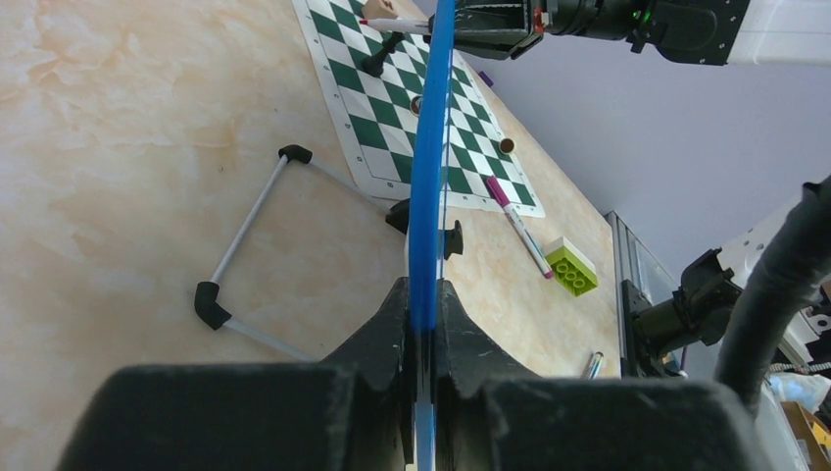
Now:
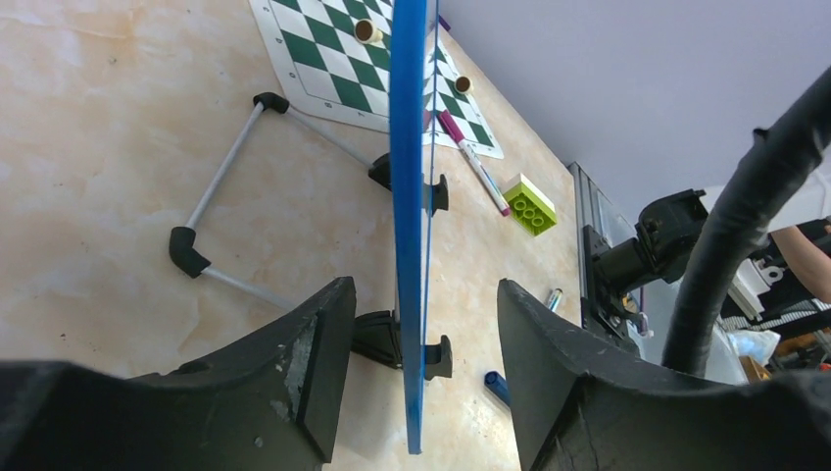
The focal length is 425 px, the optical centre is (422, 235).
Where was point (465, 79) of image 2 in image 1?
[509, 141]
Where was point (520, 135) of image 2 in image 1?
[560, 190]
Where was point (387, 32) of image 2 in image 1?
hidden
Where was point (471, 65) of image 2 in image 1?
[513, 120]
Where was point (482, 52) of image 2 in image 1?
[523, 106]
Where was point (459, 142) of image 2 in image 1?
[504, 206]
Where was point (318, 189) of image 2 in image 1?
[384, 271]
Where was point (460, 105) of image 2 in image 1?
[504, 166]
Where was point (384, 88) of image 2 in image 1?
hidden
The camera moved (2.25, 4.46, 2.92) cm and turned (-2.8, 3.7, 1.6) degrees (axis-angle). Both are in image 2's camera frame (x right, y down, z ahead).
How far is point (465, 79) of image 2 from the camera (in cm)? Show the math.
Same point in image 1: (509, 141)
Lens distortion: small
With the camera's turn undone = (509, 141) rotated by (2.8, -3.7, -1.6) degrees = (479, 118)
Parallax in y = 118 - 79 = 39 px
Pixels from centre = 118 - 235 = -117 px
Depth = (focal length × move down - pixels from centre × move ahead) / parallax = (425 × 4.46 - (-117) × 2.92) / 39 = (1895.5 - (-341.64)) / 39 = 2237.14 / 39 = 57.4 cm
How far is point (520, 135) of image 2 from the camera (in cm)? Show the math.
Same point in image 1: (560, 190)
Lens distortion: small
With the camera's turn undone = (560, 190) rotated by (2.8, -3.7, -1.6) degrees = (529, 166)
Parallax in y = 166 - 135 = 31 px
Pixels from centre = 166 - 235 = -69 px
Depth = (focal length × move down - pixels from centre × move ahead) / parallax = (425 × 4.46 - (-69) × 2.92) / 31 = (1895.5 - (-201.48)) / 31 = 2096.98 / 31 = 67.6 cm
